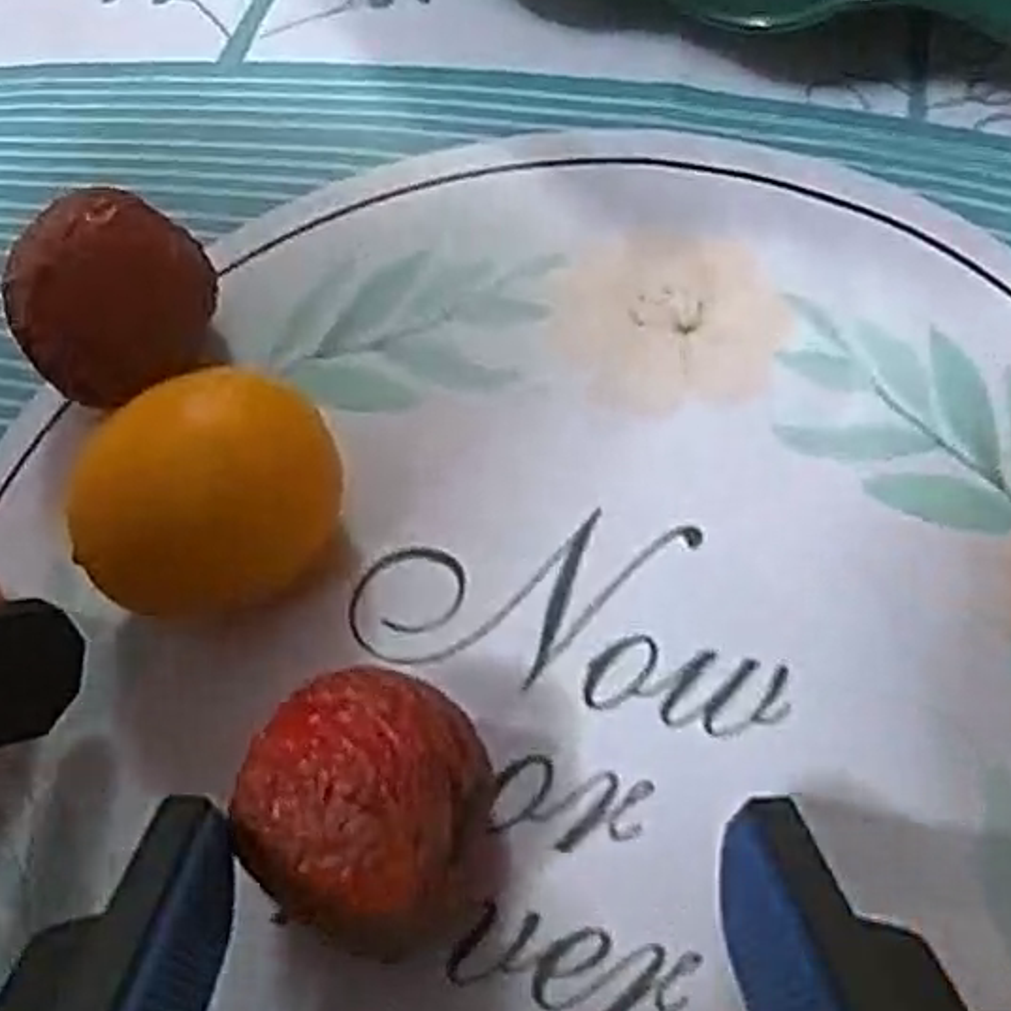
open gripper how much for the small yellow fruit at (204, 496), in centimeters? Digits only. 3.6
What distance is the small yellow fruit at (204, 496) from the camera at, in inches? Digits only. 5.3
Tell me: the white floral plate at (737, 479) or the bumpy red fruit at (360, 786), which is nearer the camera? bumpy red fruit
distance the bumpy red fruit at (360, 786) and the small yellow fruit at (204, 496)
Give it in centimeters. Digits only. 4.1
